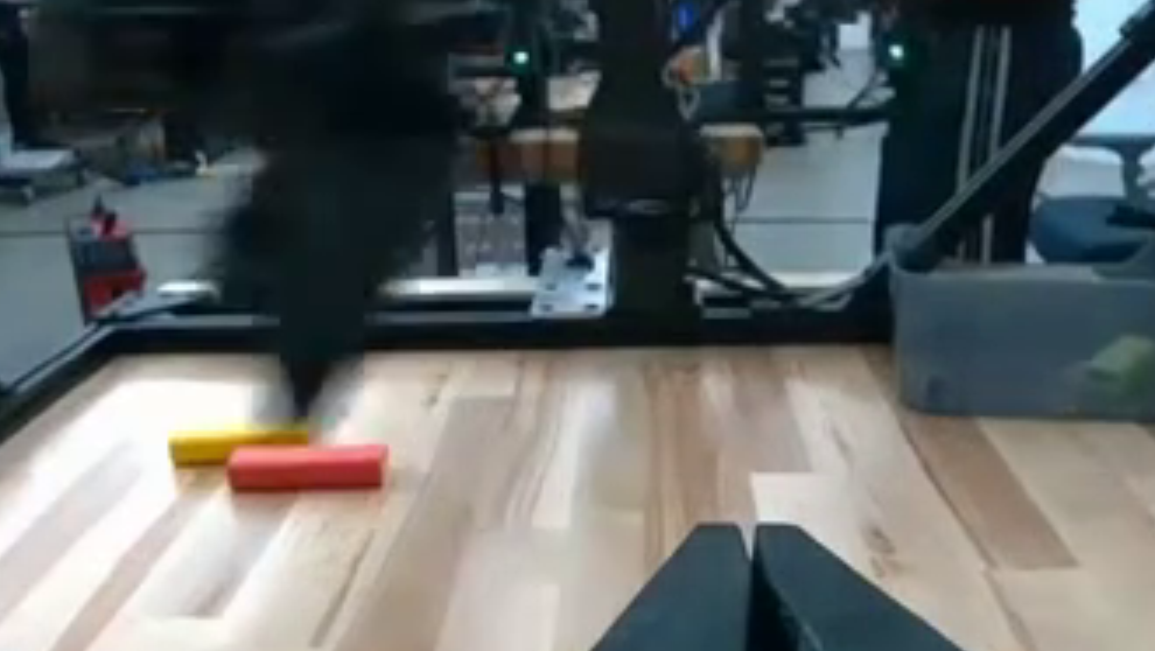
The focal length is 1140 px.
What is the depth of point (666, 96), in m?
0.688
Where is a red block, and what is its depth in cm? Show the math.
Location: (267, 467)
Endpoints: (228, 472), (386, 465)
Apparent size = √((386 − 228)² + (472 − 465)²) = 158 px
True size ≈ 7.7 cm
Depth = focal length × true size ÷ apparent size = 1140 × 7.7 ÷ 158 = 55.6 cm
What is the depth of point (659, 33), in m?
0.676
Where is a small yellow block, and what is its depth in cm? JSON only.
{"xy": [197, 446], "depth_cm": 58.1}
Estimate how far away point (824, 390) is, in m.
0.670
